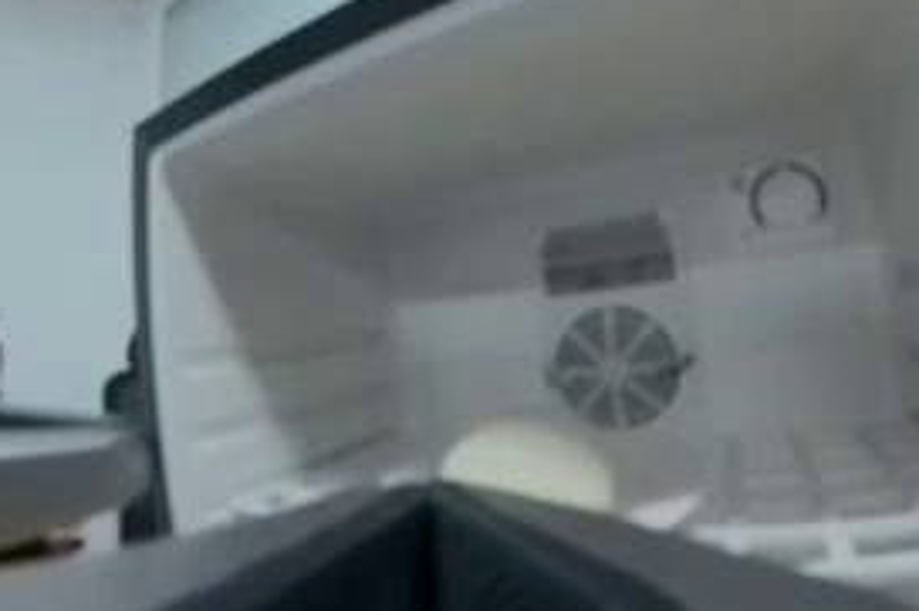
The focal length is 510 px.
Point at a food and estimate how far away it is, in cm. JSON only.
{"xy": [525, 467], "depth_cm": 18.9}
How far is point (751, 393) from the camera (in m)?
0.265
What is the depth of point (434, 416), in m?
0.384
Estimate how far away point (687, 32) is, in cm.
16.5
